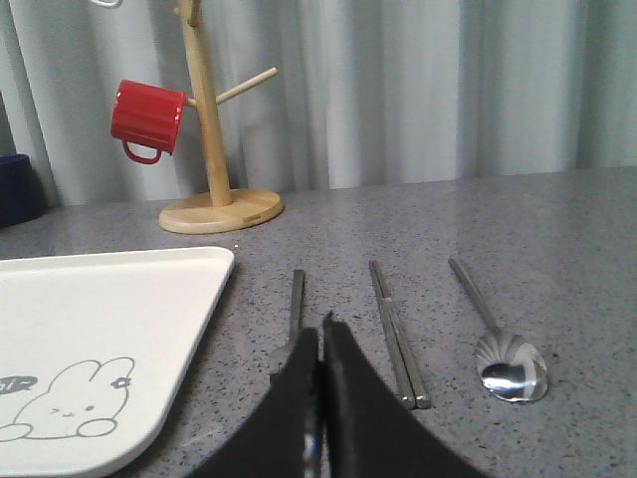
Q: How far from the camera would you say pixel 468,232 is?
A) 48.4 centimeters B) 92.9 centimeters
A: A
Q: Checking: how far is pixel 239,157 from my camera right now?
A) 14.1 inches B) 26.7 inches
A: B
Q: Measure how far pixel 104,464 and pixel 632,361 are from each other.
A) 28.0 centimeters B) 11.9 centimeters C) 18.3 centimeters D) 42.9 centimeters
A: A
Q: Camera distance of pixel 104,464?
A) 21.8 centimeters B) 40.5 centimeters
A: A
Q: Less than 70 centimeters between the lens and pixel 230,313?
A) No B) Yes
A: B
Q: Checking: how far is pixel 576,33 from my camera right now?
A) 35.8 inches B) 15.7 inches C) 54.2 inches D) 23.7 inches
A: D
